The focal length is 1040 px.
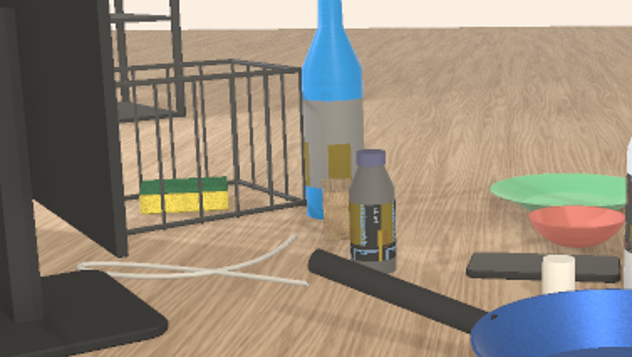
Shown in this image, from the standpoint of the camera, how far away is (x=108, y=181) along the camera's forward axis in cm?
72.5

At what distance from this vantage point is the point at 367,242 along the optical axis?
3.473ft

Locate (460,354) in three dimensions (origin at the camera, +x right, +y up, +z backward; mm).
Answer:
(117, -143, -836)

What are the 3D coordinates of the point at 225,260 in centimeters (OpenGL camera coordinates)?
(-9.7, -8.9, -114.5)

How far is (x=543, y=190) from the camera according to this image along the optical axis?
1.41m

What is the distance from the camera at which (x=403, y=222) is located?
1286 millimetres

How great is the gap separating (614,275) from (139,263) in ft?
1.62

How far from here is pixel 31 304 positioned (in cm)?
93.8

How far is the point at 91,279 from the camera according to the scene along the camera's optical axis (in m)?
1.06

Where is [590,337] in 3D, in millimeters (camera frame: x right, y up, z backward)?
(223, -130, -827)

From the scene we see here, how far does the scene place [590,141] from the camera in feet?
5.99

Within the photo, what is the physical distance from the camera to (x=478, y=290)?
99.9 cm

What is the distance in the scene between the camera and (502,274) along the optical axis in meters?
1.03
